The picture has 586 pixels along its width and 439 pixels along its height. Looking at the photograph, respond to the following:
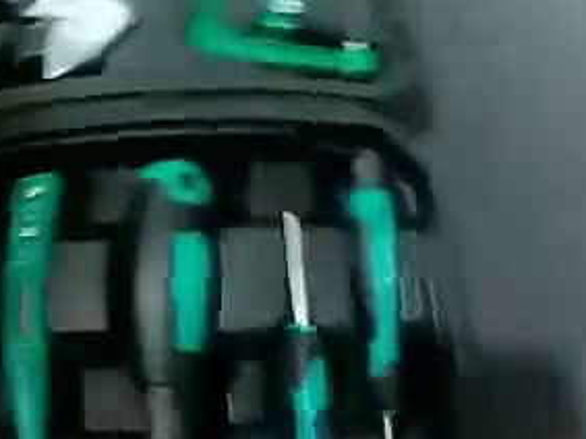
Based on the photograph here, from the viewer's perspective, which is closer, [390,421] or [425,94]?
[390,421]

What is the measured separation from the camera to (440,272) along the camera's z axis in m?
0.147

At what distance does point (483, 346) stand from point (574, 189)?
0.101 metres

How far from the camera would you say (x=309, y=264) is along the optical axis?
0.140 m

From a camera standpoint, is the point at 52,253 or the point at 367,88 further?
the point at 367,88

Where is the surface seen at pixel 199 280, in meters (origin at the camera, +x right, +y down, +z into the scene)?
(-0.028, 0.018, 0.130)

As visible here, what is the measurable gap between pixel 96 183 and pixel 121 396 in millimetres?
70

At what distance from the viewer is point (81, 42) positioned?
154 millimetres

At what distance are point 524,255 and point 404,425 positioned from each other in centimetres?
8.5

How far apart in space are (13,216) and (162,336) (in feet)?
0.234

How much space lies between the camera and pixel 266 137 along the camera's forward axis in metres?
0.151

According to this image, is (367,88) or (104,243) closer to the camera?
(104,243)

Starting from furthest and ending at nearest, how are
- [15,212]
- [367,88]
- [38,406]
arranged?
[367,88] → [15,212] → [38,406]

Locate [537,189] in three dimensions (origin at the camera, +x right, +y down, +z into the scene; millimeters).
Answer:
(107, -18, 174)

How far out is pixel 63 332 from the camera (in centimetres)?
12.2

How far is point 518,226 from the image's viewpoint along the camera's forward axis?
0.163 m

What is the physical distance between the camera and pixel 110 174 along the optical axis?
142 millimetres

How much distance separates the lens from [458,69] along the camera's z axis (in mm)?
186

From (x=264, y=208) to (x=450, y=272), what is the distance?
0.225ft

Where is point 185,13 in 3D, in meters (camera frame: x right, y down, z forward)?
(-0.046, -0.087, 0.165)

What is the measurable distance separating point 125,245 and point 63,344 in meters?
0.037

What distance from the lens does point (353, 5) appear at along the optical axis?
18.0 centimetres

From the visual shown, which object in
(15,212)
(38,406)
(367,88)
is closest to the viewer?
(38,406)
